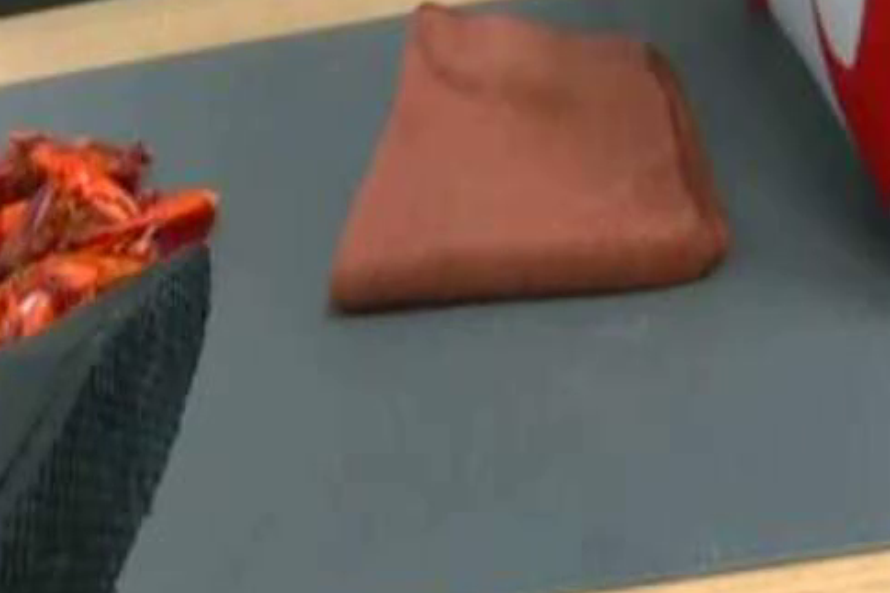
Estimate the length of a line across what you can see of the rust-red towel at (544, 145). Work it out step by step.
Actual span: about 13.8 cm
Opposite edges: (373, 159), (695, 133)
Span in the image = sqrt((695 - 373)^2 + (159 - 133)^2) = 323 px
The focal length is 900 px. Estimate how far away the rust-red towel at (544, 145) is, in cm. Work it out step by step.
Distance from the camera = focal length * actual span / span in the image = 900 * 13.8 / 323 = 38.5 cm
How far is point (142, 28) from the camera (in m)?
0.660
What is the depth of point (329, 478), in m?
0.284
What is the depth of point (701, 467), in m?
0.264
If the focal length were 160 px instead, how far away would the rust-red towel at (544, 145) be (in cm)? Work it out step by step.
Distance from the camera = focal length * actual span / span in the image = 160 * 13.8 / 323 = 6.8 cm
